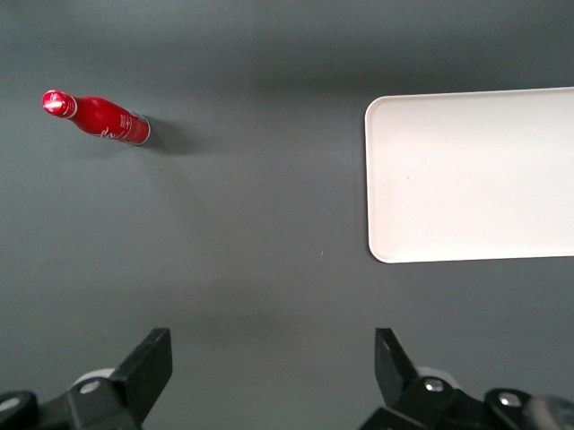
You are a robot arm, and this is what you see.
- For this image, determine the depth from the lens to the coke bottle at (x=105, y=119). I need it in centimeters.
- 45.1cm
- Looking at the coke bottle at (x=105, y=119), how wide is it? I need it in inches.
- 2.1in
